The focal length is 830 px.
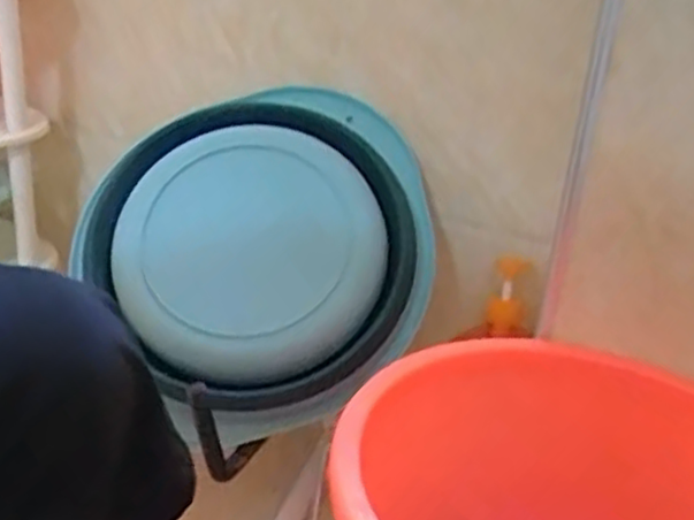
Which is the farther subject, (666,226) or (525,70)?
(525,70)

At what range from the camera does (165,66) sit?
1.025m

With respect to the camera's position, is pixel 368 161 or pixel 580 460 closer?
pixel 580 460

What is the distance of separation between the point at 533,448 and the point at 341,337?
8.77 inches

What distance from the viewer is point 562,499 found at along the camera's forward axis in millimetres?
683

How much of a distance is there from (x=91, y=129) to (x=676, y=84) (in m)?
0.800

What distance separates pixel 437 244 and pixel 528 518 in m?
0.324

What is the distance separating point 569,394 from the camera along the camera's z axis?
2.105 ft

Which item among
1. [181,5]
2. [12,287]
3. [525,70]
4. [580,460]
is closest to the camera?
[12,287]

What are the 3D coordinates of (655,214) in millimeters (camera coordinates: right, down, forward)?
(221, -33, 597)

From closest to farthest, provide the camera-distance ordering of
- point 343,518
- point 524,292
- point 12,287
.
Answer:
point 12,287 < point 343,518 < point 524,292

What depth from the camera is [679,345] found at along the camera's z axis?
25.39 inches

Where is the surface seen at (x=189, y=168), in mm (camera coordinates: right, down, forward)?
(-167, -97, 877)

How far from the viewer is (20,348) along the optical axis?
0.387 metres

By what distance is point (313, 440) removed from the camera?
974 millimetres

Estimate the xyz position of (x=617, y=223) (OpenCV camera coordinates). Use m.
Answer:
(0.204, -0.027, 0.628)

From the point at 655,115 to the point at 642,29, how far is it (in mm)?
66

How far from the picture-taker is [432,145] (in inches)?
35.40

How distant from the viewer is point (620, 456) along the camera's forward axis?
635mm

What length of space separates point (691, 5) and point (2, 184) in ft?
2.959

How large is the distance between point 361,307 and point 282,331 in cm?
8.2

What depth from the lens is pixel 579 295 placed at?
2.218ft

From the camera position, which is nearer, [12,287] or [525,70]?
[12,287]
